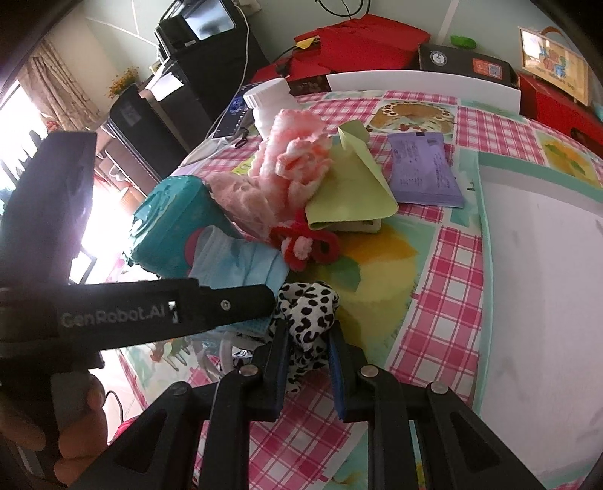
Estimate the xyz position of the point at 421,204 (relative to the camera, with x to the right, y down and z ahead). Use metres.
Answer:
(0.094, -0.049, 0.166)

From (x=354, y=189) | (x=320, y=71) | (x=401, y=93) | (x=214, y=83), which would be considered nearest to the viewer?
(x=354, y=189)

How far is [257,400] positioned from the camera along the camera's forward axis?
6.8 centimetres

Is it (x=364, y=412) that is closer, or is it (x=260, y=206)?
(x=364, y=412)

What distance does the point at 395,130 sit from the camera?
0.760ft

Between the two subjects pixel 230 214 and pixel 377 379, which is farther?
pixel 230 214

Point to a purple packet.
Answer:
(422,169)

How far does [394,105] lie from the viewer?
0.868 ft

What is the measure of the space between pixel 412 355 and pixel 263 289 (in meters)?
0.09

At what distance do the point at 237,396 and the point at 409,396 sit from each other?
0.06 metres

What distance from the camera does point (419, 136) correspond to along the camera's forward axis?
0.19 metres

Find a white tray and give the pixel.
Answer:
(542,286)

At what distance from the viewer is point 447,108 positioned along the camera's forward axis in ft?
0.74

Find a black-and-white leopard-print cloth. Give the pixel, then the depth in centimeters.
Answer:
(307, 305), 11.0 centimeters

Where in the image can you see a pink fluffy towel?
[297, 158]

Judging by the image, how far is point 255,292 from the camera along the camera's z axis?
0.12 m

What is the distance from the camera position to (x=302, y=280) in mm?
167

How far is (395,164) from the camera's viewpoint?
0.18 metres

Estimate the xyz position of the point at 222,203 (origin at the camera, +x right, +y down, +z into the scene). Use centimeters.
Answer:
(-5.4, -4.1, 14.1)

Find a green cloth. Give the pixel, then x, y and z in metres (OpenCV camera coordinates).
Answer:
[350,188], at (0.032, -0.055, 0.158)

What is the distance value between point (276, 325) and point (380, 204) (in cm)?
10.1

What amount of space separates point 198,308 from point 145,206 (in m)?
0.13
